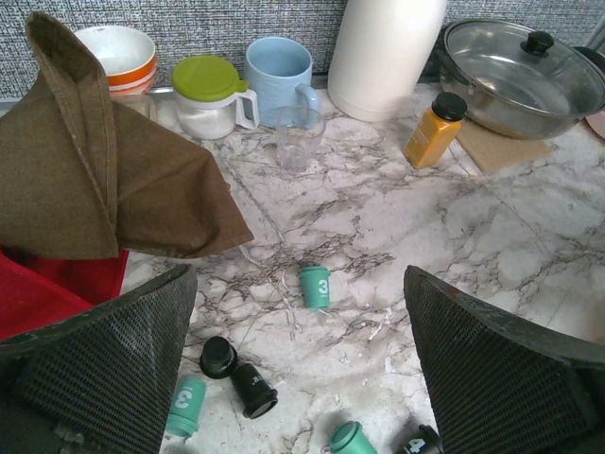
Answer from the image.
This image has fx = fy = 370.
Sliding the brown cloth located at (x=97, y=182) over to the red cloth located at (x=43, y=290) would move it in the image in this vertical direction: down.
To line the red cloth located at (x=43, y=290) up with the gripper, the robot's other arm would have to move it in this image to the right.
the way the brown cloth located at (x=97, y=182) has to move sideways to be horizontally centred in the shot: right.
